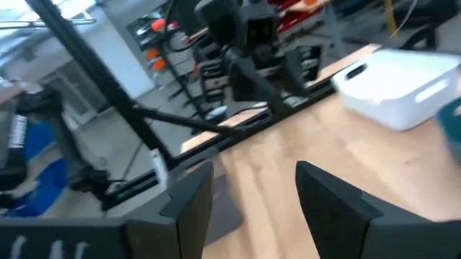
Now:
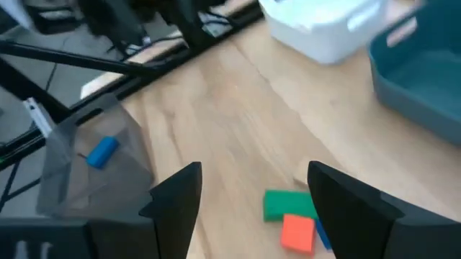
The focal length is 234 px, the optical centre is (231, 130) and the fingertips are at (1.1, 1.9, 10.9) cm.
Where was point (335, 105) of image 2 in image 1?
[410, 165]
